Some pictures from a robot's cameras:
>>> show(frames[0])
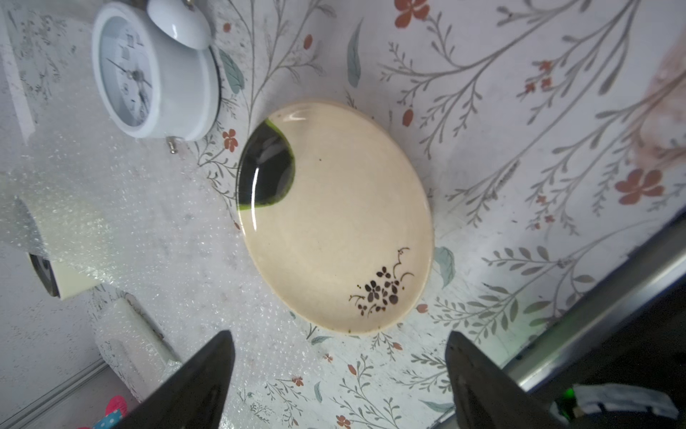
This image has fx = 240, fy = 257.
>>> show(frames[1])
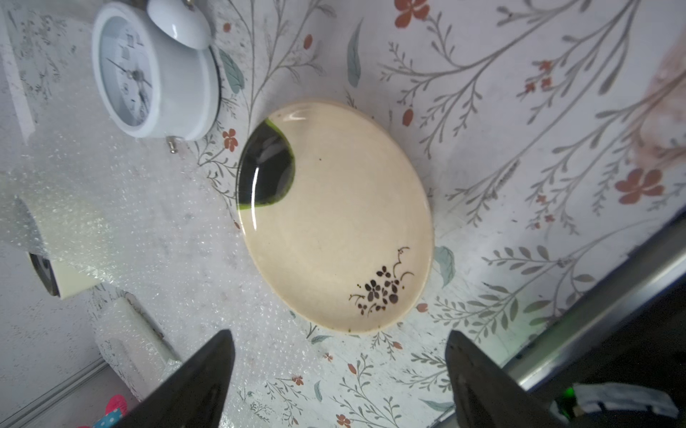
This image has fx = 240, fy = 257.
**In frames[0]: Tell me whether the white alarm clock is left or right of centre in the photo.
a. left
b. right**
a. left

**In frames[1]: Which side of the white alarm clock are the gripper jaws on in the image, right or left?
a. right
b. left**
a. right

